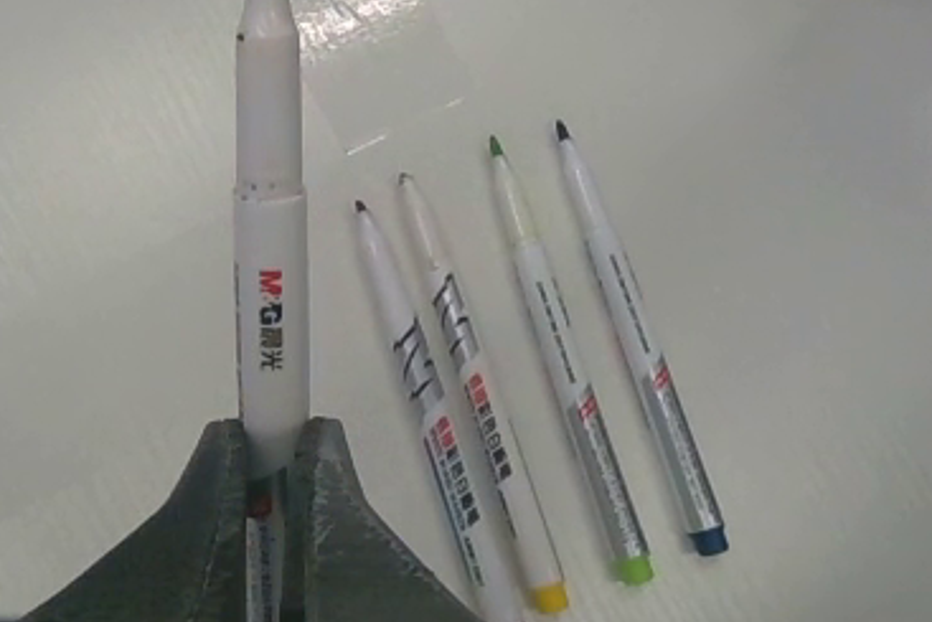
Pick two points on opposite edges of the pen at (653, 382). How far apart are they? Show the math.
Actual size ≈ 13.4 cm
Edge pixels: (559, 122), (716, 554)
Apparent size = √((716 − 559)² + (554 − 122)²) = 460 px
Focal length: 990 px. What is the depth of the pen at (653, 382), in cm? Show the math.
Depth = focal length × actual size / apparent size = 990 × 13.4 / 460 = 28.8 cm
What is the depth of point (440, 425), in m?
0.273
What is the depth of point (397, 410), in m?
0.279
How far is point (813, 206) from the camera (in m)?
0.316
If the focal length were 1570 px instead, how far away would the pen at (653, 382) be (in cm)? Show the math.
Depth = focal length × actual size / apparent size = 1570 × 13.4 / 460 = 45.7 cm
